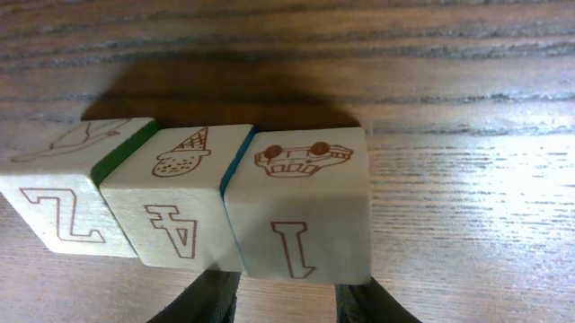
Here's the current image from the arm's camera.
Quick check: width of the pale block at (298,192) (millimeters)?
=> 30 mm
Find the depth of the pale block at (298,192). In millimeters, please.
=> 59 mm
